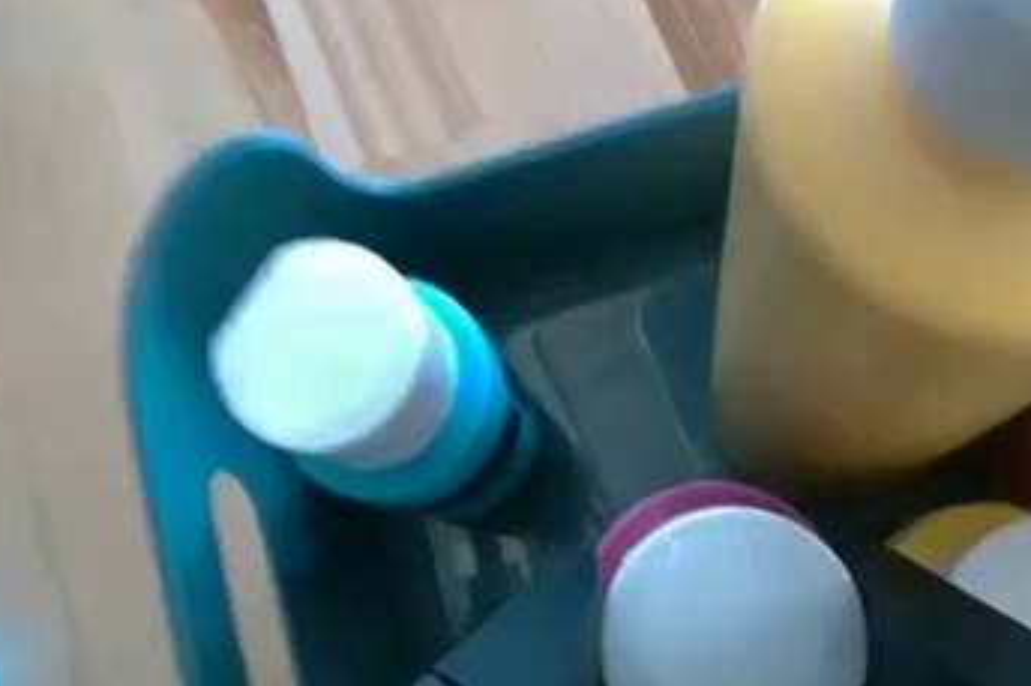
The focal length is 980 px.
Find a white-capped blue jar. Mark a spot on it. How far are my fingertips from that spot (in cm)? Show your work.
Where the fingertips would meet: pixel (740, 579), depth ≈ 10.9 cm
White-capped blue jar: pixel (358, 357), depth ≈ 12.1 cm
Forward = object depth - fingertip depth = 12.1 - 10.9 = 1.2 cm
Right of the fingertips ≈ -4.6 cm
Down from the fingertips ≈ -2.5 cm
Straight-line distance = √(forward² + right² + down²) = √(1.2² + (-4.6)² + (-2.5)²) = 5.4 cm
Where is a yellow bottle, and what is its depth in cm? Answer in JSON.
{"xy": [1029, 103], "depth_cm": 6.8}
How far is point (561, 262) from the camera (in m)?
0.213
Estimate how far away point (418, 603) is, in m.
0.204
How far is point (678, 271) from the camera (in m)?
0.223
